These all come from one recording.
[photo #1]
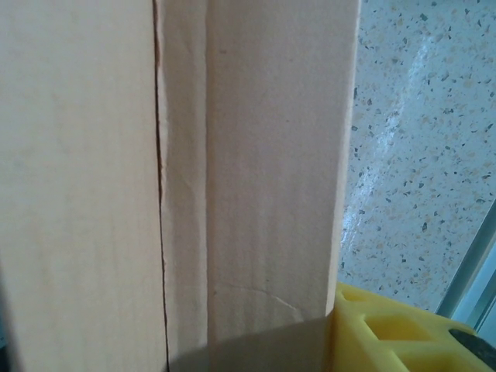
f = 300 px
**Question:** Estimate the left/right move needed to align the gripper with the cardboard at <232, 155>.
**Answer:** 0.4 centimeters left

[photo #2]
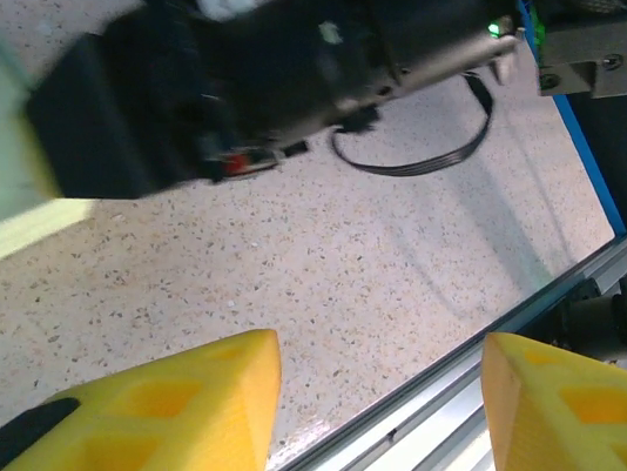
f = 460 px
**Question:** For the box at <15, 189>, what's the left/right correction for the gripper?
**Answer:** 12.9 centimeters left

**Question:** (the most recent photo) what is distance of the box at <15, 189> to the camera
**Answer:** approximately 15.9 centimeters

